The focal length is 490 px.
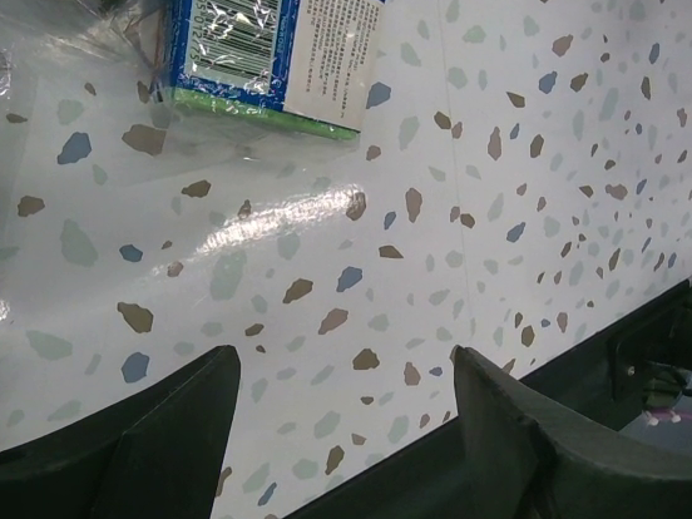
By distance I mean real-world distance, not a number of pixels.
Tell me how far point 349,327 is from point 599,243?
0.237 meters

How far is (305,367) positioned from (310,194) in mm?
101

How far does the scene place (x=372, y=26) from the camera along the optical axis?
188 millimetres

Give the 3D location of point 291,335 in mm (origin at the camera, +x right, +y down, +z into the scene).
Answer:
(-30, 43, 276)

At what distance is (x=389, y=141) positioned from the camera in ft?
0.908

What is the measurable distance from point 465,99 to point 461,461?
26.4 cm

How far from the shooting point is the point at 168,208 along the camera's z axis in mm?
230

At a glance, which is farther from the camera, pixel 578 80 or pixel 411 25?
pixel 578 80

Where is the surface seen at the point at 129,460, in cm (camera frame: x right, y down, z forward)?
(-3.5, 3.3, 8.0)

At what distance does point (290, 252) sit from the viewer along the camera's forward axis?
26.4cm

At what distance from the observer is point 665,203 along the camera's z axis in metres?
0.425

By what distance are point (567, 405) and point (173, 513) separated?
40.0 centimetres

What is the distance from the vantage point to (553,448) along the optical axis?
2.82 inches

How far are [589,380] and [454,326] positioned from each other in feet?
0.599

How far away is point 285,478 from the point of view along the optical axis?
0.976ft

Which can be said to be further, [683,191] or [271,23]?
[683,191]

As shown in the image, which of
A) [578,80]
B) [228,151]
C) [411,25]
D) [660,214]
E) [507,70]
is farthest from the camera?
[660,214]

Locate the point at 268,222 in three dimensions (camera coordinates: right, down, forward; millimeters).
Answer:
(-39, -19, 255)

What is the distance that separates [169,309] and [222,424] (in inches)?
4.87

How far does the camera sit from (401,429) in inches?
13.16

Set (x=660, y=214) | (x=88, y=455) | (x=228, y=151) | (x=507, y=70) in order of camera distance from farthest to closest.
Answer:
1. (x=660, y=214)
2. (x=507, y=70)
3. (x=228, y=151)
4. (x=88, y=455)

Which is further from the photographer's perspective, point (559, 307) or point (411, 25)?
point (559, 307)

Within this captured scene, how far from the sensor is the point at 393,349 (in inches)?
12.36
